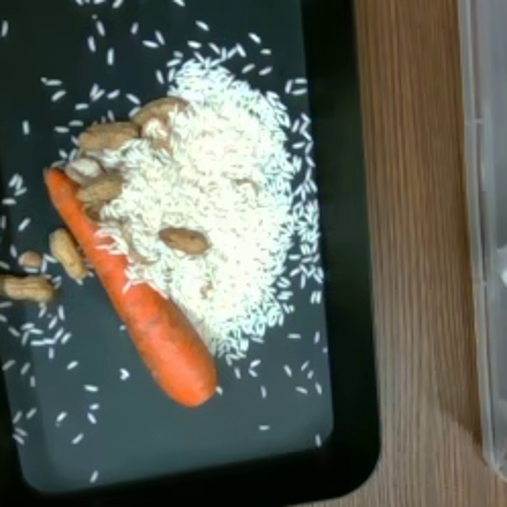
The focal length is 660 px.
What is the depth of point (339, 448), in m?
0.361
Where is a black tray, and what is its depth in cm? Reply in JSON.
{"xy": [277, 444], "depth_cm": 35.5}
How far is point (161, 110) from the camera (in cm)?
30.5
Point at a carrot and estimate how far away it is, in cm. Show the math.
Position in the image: (174, 353)
Opposite edges: (51, 169), (205, 400)
Apparent size = √((205 − 51)² + (400 − 169)²) = 278 px
True size ≈ 12.8 cm
Depth = focal length × true size / apparent size = 660 × 12.8 / 278 = 30.4 cm
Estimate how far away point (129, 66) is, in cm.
30.4
